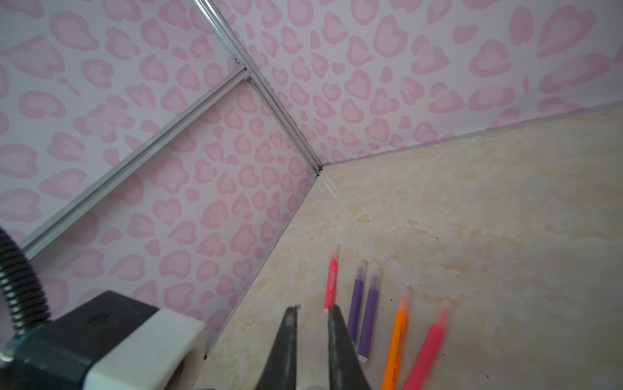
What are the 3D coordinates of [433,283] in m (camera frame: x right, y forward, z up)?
(0.187, 0.328, -0.123)

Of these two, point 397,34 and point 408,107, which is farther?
point 408,107

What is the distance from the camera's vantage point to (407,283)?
35.0 cm

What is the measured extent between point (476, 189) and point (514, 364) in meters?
0.248

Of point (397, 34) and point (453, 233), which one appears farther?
point (397, 34)

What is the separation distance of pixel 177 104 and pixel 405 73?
57.2cm

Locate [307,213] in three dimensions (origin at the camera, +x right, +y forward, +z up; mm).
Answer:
(-7, 666, -50)

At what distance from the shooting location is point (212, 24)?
0.620m

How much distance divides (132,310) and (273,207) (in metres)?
0.673

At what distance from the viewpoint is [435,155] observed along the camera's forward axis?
50.1 centimetres

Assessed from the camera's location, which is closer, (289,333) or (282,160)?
(289,333)

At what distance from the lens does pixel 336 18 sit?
48.5 centimetres

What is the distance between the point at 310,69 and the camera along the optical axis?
1.980ft

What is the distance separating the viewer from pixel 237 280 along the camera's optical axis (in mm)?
665

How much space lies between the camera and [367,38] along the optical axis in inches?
18.98

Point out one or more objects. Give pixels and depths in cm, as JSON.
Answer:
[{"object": "loose orange pen", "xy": [397, 340], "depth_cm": 29.6}, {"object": "pink-red pen", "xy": [331, 287], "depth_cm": 42.1}]

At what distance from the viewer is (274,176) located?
763 millimetres

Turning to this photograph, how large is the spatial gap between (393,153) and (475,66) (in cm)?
23.9
